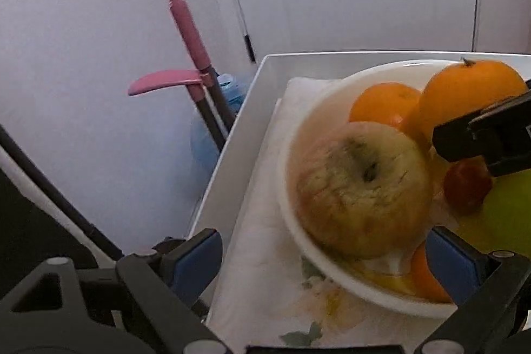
- Is there more horizontal room between the small red fruit seen at (465, 180) and the right edge of the photo than between it and the left edge?
= no
- With a horizontal ruler's zero at the left edge of the photo, which has the larger reading, the bruised apple or the small red fruit seen at (465, 180)?
= the small red fruit
- Suppose two grippers wait at opposite side edges of the image. Which one, right or left, has the longer reach to the bruised apple?
= left
